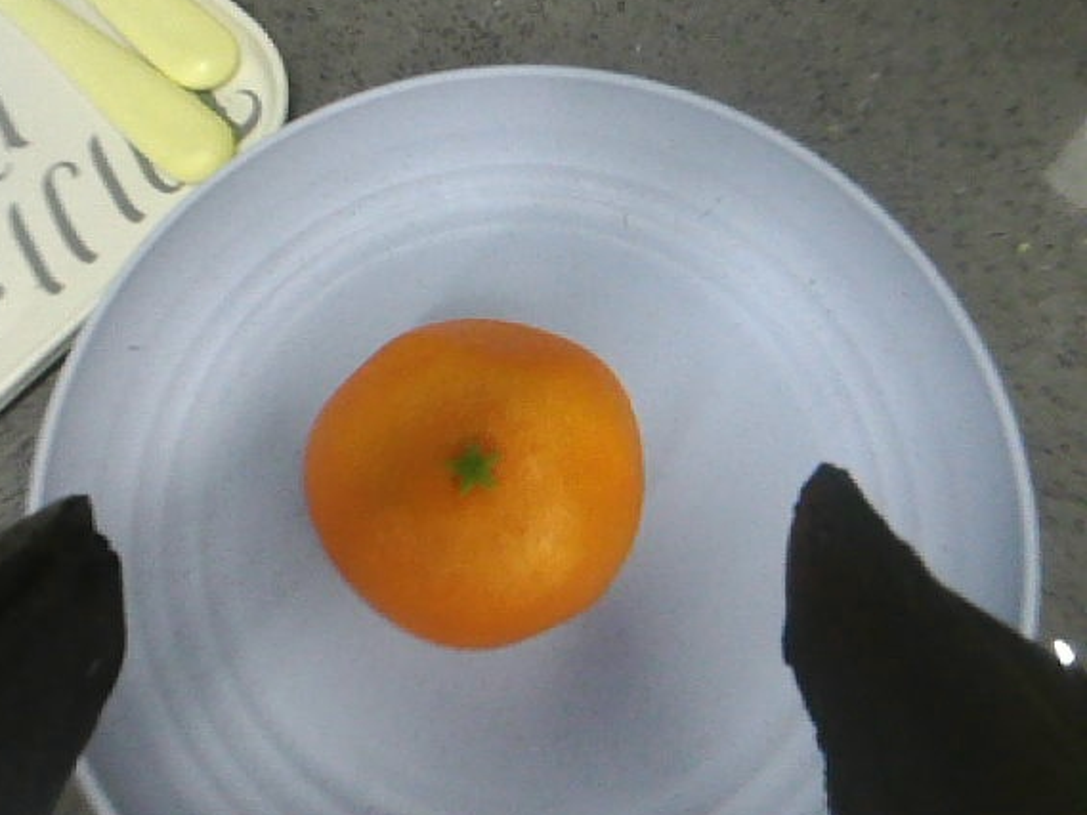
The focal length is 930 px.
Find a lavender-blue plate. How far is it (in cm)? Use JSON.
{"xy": [782, 264], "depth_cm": 23.8}
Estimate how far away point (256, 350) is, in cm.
23.9
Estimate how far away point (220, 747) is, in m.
0.215
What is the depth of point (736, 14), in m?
0.271
